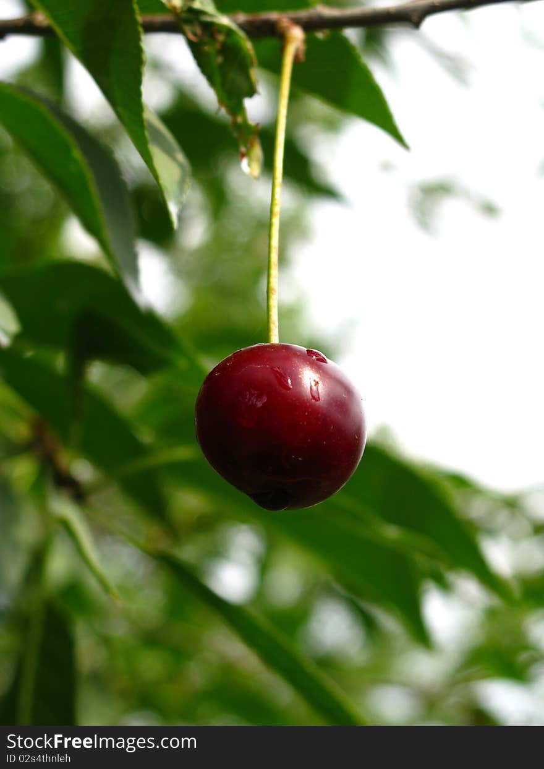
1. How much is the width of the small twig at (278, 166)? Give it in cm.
Best guess: 0.1 centimetres.
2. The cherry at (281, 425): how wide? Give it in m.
It measures about 0.019 metres.
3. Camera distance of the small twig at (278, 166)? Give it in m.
Close to 0.156 metres.
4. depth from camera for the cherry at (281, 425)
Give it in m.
0.143 metres.
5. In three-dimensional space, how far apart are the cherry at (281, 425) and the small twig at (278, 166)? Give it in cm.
Around 3.3 centimetres.
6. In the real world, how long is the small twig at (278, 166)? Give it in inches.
It's 1.5 inches long.
